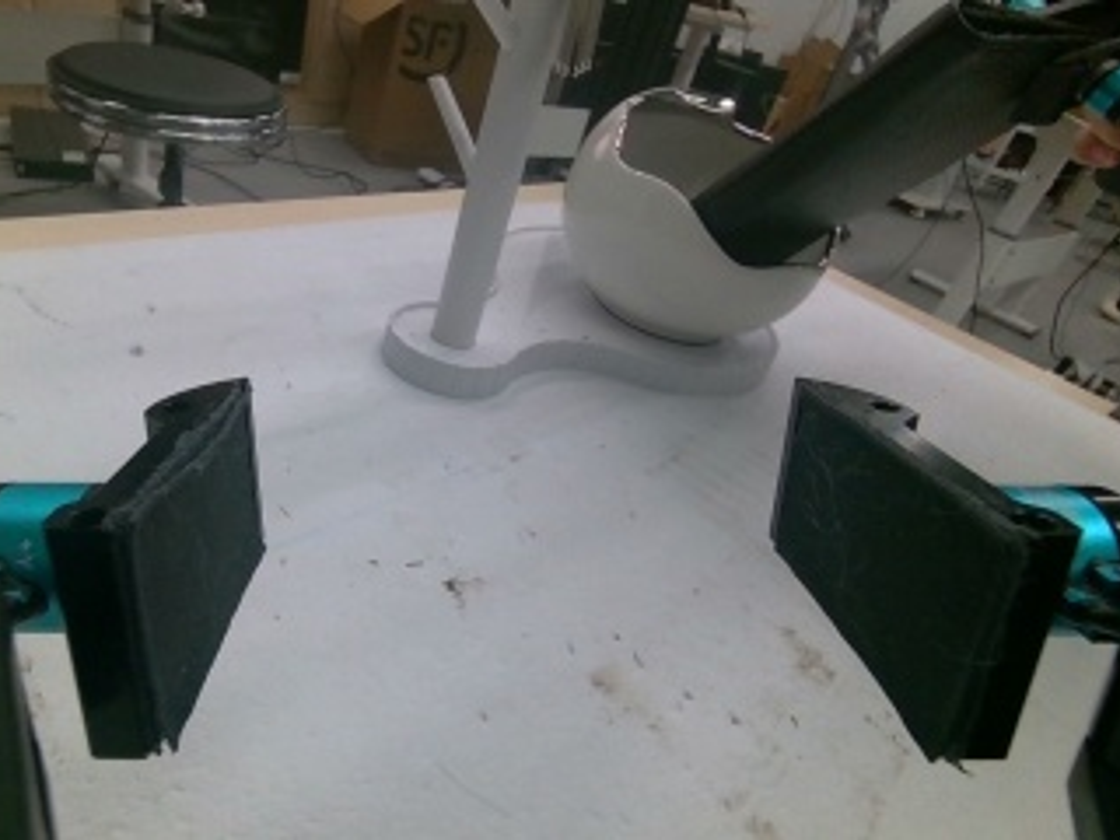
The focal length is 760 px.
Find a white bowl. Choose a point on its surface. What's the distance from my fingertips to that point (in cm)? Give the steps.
Where the fingertips would meet: at (516, 469), depth: about 11.4 cm
White bowl: at (663, 225), depth: about 33.4 cm
Forward = object depth - fingertip depth = 33.4 - 11.4 = 22.0 cm
Right of the fingertips: about 8.3 cm
Down from the fingertips: about -9.3 cm
Straight-line distance = sqrt(forward^2 + right^2 + down^2) = sqrt(22.0^2 + 8.3^2 + (-9.3)^2) = 25.3 cm
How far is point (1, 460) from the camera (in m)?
0.229
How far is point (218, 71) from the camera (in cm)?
116.4
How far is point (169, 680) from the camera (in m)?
0.074
